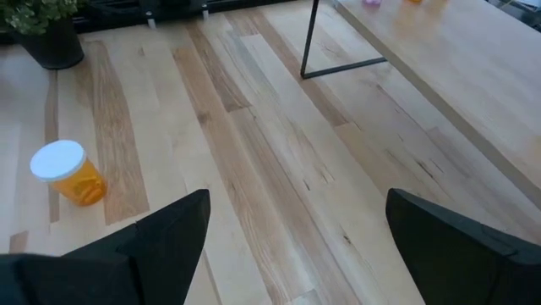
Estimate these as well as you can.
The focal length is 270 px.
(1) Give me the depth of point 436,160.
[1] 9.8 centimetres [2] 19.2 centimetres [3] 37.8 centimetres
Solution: [3]
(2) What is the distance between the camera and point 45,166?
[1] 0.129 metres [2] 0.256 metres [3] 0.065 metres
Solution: [2]
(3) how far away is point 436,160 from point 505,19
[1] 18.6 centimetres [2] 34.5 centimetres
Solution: [1]
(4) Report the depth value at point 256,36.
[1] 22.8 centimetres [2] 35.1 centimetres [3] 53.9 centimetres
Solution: [3]
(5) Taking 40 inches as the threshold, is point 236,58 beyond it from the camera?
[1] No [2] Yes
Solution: [1]
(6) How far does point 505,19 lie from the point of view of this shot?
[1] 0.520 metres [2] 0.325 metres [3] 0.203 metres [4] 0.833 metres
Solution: [2]
